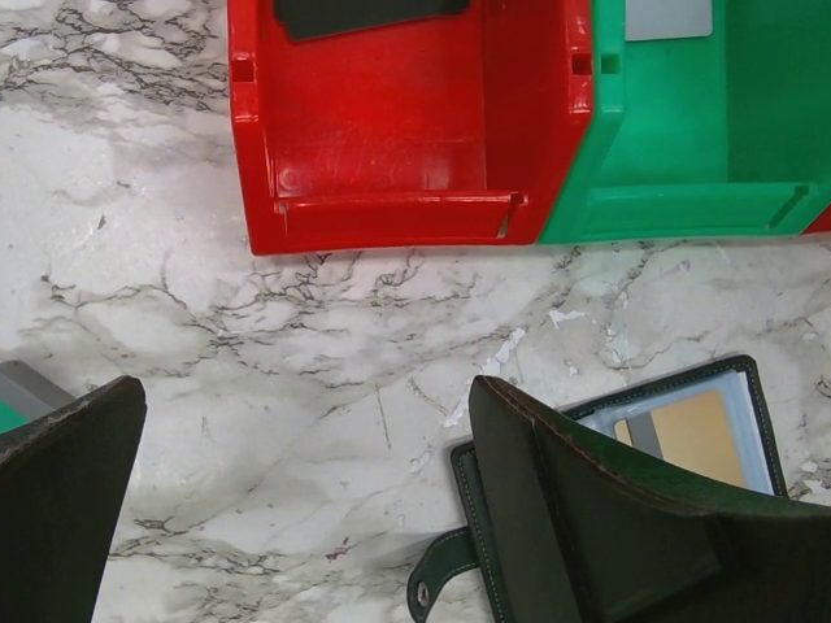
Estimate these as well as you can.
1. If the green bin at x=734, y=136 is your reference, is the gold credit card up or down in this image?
down
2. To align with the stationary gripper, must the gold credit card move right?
no
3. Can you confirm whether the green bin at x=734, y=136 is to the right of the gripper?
yes
